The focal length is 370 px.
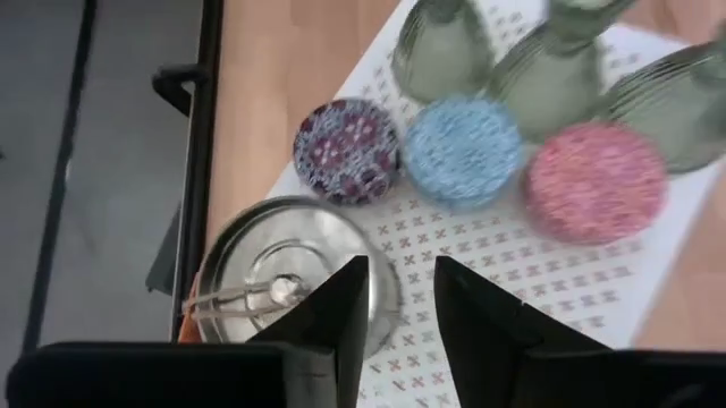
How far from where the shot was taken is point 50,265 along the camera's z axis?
1493 millimetres

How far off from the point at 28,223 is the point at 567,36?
6.859ft

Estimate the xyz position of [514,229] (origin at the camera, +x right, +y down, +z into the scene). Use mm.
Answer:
(89, 13, 219)

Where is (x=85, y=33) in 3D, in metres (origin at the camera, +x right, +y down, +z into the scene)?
(-1.420, -0.884, 1.837)

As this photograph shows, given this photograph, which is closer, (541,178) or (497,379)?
(497,379)

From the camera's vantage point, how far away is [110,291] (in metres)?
1.412

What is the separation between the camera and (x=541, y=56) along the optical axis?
19.9 centimetres

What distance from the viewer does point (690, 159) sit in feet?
0.674

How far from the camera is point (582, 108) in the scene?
0.720ft

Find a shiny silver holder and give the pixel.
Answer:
[288, 266]

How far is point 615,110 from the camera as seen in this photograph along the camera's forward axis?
214mm

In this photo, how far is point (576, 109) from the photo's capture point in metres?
0.219

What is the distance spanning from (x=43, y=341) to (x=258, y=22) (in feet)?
5.312

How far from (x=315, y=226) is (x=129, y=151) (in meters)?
1.720

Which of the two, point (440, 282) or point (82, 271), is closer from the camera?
point (440, 282)

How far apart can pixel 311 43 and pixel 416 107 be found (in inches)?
11.32

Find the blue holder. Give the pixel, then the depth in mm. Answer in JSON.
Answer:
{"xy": [464, 150], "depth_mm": 197}

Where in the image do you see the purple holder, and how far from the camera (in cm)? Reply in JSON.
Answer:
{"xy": [347, 147], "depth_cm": 20.7}

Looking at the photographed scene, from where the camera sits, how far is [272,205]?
0.208 metres

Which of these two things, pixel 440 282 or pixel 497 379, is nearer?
pixel 497 379

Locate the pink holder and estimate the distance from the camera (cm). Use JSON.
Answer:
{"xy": [596, 180], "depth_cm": 18.1}
